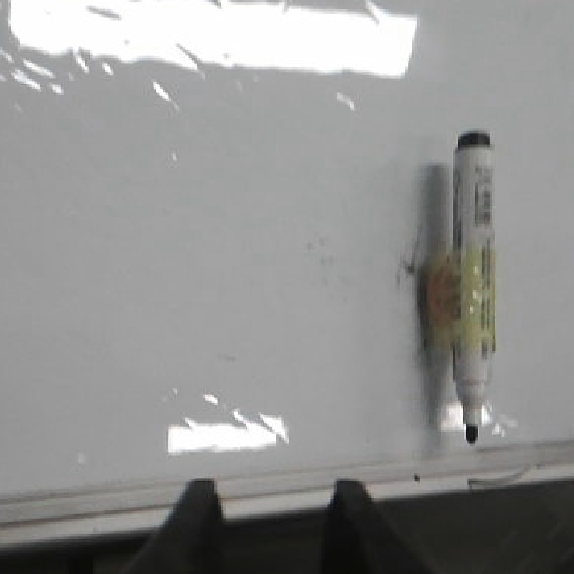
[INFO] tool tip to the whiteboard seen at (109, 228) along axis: 171mm
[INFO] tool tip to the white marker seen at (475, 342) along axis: 181mm
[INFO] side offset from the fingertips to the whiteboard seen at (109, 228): 58mm to the left
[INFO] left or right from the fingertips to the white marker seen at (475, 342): right
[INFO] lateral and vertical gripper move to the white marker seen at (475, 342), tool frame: 82mm to the right / 42mm down
